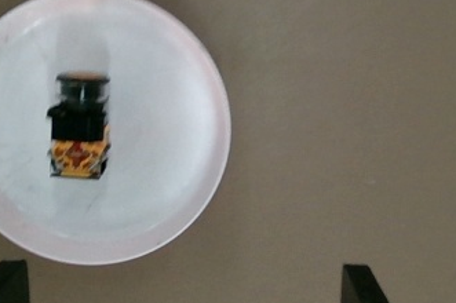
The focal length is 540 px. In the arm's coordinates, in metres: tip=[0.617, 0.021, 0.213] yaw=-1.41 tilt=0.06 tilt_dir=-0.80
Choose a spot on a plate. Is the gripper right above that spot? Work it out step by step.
Plate: at (160, 172)
Going straight down, the gripper lands at: (193, 146)
Gap right in the image ≈ -0.022 m
Gap up in the image ≈ -0.018 m
Image right, in the arm's axes = (cos(yaw), sin(yaw)) = (cos(-1.41), sin(-1.41)) = (0.160, -0.987)
Image up, in the arm's axes = (-sin(yaw), cos(yaw)) = (0.987, 0.160)
Move = gap right × image right + gap up × image up = -0.022 × (0.160, -0.987) + (-0.018) × (0.987, 0.160) = (-0.021, 0.019) m
New position = tip + move = (0.617, 0.021) + (-0.021, 0.019) = (0.596, 0.040) m
Distance to move = √((-0.021)² + 0.019²) = 0.028 m
Lined up (within 0.02 m)? 0.028 ≥ 0.02, so no
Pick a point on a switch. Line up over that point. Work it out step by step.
Switch: at (80, 126)
Going straight down, the gripper lands at: (193, 146)
Gap right in the image ≈ -0.071 m
Gap up in the image ≈ 0.020 m
Image right, in the arm's axes = (cos(yaw), sin(yaw)) = (cos(-1.41), sin(-1.41)) = (0.160, -0.987)
Image up, in the arm's axes = (-sin(yaw), cos(yaw)) = (0.987, 0.160)
Move = gap right × image right + gap up × image up = -0.071 × (0.160, -0.987) + 0.020 × (0.987, 0.160) = (0.008, 0.073) m
New position = tip + move = (0.617, 0.021) + (0.008, 0.073) = (0.625, 0.094) m
Distance to move = √(0.008² + 0.073²) = 0.073 m
Lined up before the move (within 0.02 m)? 0.073 ≥ 0.02, so no
